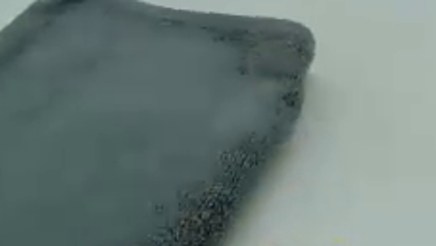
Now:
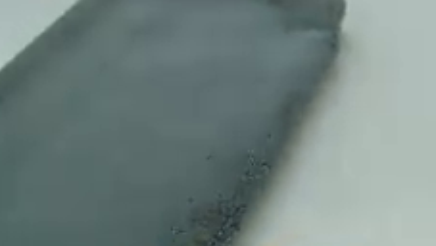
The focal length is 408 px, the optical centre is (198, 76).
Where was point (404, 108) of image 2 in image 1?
[375, 176]
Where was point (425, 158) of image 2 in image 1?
[394, 242]
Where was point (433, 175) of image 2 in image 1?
out of view
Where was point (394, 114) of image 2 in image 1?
[363, 183]
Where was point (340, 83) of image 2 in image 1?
[302, 141]
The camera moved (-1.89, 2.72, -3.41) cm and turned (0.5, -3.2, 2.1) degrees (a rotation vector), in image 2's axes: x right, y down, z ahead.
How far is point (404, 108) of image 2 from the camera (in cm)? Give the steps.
In image 1: (375, 176)
Lens distortion: too large to triangulate
Estimated depth ≈ 20.1 cm
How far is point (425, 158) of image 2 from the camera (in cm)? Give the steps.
In image 1: (394, 242)
Lens distortion: too large to triangulate
Estimated depth ≈ 17.4 cm
